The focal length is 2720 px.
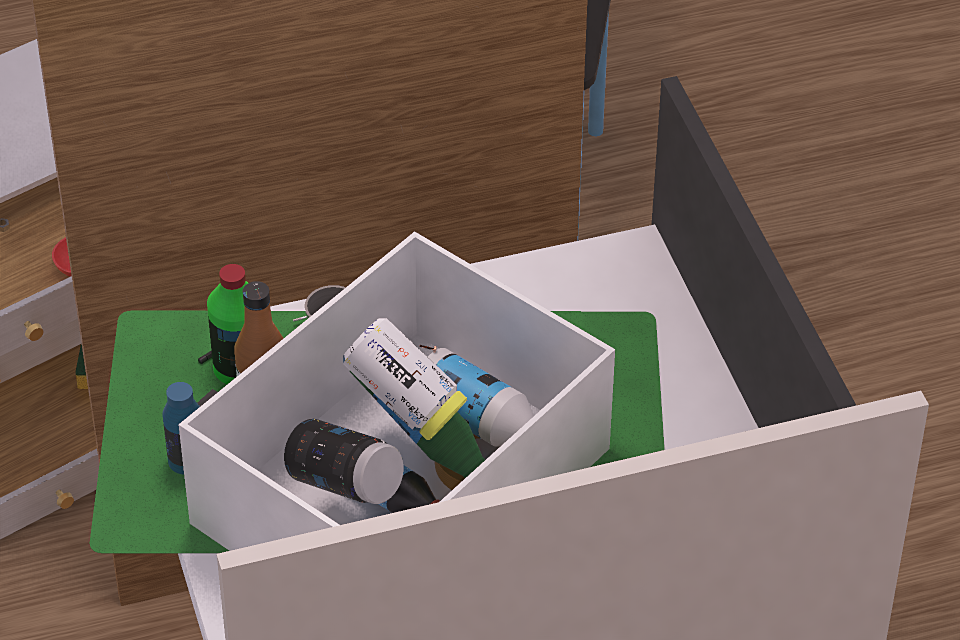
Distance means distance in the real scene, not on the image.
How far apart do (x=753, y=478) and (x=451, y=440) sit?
48.2 cm

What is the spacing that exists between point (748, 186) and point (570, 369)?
1.796 metres

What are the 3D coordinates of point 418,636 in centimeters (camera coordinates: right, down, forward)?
(-6.2, 31.9, 274.7)

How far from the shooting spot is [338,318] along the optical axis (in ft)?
10.377

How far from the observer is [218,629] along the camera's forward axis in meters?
3.024

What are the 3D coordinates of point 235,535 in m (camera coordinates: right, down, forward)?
(-0.276, 0.243, 3.069)

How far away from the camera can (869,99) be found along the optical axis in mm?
5056

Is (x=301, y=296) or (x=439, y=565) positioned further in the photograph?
(x=301, y=296)

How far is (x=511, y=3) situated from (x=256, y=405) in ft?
2.522

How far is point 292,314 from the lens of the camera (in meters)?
3.363

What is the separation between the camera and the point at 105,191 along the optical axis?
3613mm

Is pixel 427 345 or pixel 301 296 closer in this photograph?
pixel 427 345

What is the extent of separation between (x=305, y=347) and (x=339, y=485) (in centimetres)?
20.0

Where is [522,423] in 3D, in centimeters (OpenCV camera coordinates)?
(4.9, 11.9, 313.1)

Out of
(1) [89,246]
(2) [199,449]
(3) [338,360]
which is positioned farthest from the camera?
(1) [89,246]

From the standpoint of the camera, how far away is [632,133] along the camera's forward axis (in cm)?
498.8

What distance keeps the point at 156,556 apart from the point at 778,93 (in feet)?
5.221

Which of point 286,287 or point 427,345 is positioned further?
point 286,287

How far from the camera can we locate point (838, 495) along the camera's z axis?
2.793 m

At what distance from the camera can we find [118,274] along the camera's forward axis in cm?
372.5

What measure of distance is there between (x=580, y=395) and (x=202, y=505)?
445 millimetres

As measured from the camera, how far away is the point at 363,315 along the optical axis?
3206 mm

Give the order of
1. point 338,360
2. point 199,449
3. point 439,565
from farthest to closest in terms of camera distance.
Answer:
point 338,360 > point 199,449 > point 439,565
